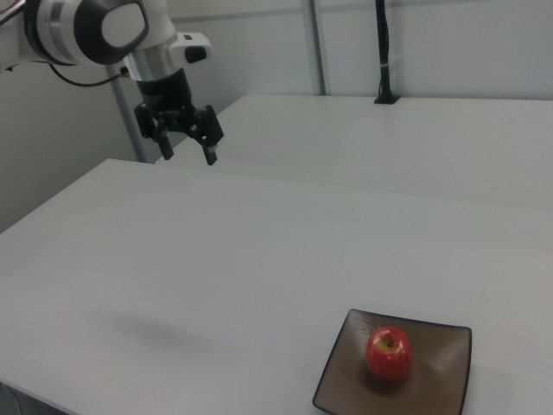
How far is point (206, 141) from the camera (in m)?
0.853
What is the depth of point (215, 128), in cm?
84.8
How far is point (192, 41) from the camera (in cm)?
78.1
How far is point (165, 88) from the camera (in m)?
0.790
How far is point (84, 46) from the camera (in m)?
0.652
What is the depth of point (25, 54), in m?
0.703
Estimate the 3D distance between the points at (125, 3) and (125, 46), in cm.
5.2
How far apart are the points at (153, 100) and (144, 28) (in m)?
0.129
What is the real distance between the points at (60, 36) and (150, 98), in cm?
17.0
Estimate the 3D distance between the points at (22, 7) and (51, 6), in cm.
5.5
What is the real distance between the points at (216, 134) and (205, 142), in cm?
2.2
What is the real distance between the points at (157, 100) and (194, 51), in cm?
9.4
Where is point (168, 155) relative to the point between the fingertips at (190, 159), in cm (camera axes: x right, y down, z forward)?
-4.1, -0.9, 1.1
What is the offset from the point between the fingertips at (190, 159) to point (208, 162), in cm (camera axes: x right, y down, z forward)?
3.6, 0.9, -3.1
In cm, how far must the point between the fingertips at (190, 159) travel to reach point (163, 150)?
4.9
